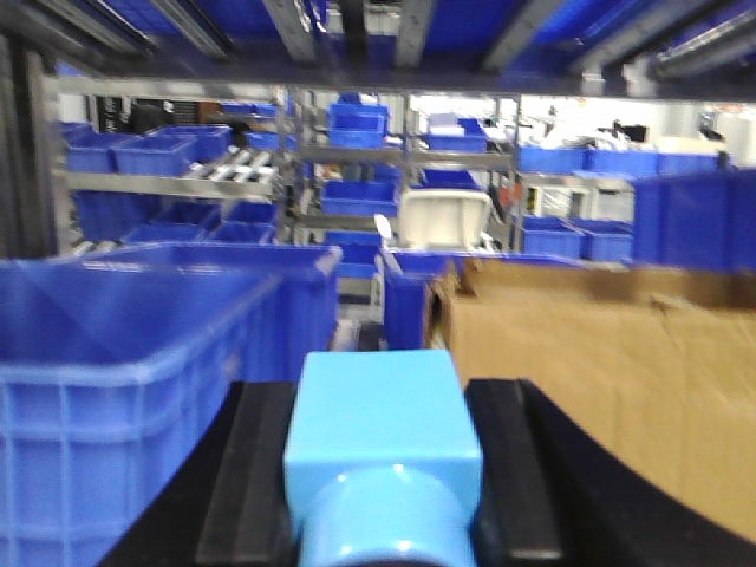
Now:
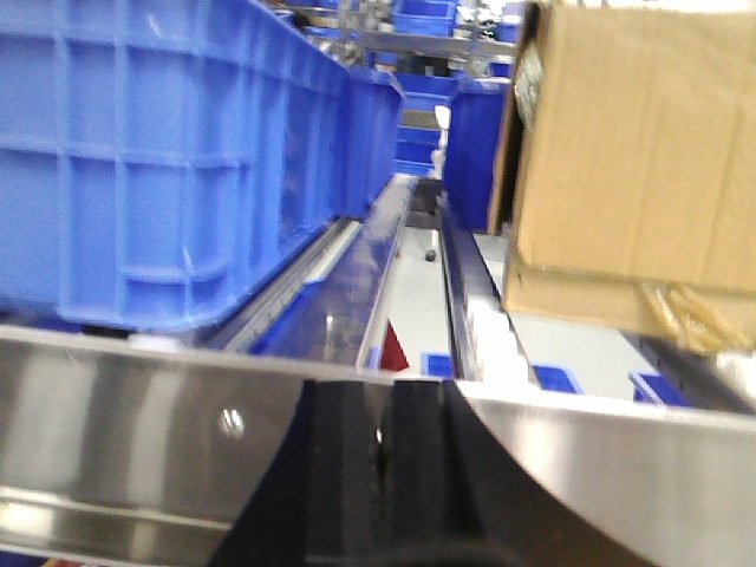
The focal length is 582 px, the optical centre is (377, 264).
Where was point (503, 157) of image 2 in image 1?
hidden
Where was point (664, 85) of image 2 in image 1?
[552, 371]
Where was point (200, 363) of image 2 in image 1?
out of view
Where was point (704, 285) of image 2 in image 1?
hidden
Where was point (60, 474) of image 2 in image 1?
out of view
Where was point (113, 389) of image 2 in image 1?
out of view
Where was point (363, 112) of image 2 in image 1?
[299, 308]
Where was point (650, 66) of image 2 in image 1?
[538, 355]
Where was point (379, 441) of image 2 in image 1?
on the gripper
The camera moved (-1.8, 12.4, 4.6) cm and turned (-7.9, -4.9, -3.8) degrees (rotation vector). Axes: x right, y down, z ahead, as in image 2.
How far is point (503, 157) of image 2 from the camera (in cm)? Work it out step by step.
Same point in image 1: hidden, so can't triangulate
Depth by eye: about 37.2 cm
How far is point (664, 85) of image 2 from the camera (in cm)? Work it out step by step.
Same point in image 1: (552, 371)
Lens distortion: small
Corrected for the turn = (552, 371) rotated by (7.9, 4.9, 3.8) degrees = (599, 305)
Shift in y = 305 - 85 = 220 px
Pixels from centre = 305 - 264 = 41 px
Depth = (focal length * move down - pixels from centre * move ahead) / shift = (582 * 12.4 - 41 * 4.6) / 220 = (7216.8 - 188.6) / 220 = 7028.2 / 220 = 31.9 cm
